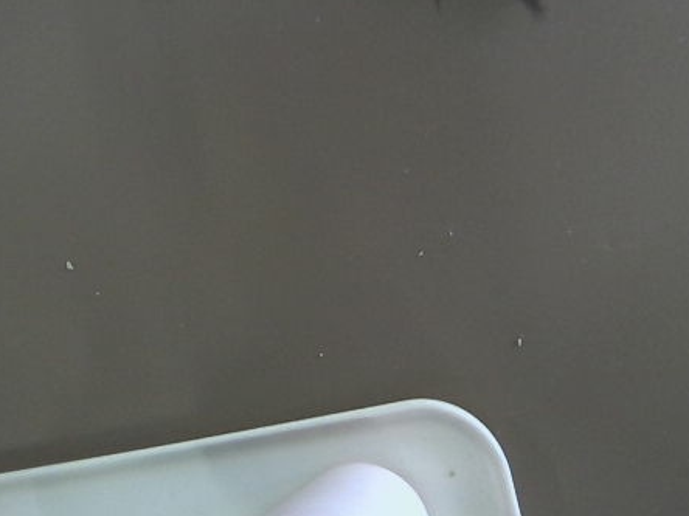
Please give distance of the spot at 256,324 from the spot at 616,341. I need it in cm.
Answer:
15.0
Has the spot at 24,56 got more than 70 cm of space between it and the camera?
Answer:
no
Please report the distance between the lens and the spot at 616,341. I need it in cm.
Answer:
27.9
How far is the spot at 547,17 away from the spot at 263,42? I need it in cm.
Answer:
11.9
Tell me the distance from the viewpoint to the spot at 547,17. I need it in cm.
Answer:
27.5
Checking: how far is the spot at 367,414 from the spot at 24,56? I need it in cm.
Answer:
23.1
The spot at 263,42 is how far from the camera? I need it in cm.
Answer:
30.8
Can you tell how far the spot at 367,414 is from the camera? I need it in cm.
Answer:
30.2
